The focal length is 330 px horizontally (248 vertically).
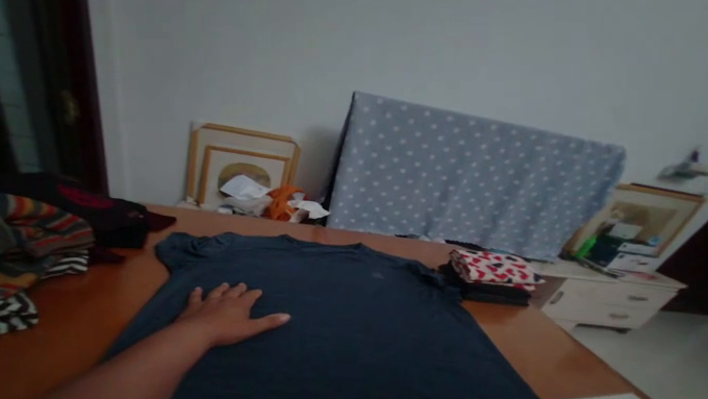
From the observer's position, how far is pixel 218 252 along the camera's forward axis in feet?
2.10

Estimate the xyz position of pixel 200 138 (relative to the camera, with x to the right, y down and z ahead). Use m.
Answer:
(-0.703, -0.358, 1.552)

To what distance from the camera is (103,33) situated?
1.27m

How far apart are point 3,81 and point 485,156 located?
6.084 feet

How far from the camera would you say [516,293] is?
68.8 cm

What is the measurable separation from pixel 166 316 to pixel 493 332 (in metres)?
0.56

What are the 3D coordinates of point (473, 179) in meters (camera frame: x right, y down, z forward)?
(0.532, -0.108, 1.619)

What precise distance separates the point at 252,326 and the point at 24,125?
4.861 ft

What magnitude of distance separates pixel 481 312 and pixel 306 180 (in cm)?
113.7

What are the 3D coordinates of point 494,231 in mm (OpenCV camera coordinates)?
(686, 219, 1704)

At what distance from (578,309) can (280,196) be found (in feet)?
5.98

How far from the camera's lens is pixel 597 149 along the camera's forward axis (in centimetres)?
166.7

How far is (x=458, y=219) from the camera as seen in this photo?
5.579 feet

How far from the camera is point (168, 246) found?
0.64 m

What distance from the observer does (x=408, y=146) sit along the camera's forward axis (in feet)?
4.88

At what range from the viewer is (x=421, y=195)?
62.19 inches

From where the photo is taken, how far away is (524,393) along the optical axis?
15.65 inches

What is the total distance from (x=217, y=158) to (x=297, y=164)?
14.63 inches
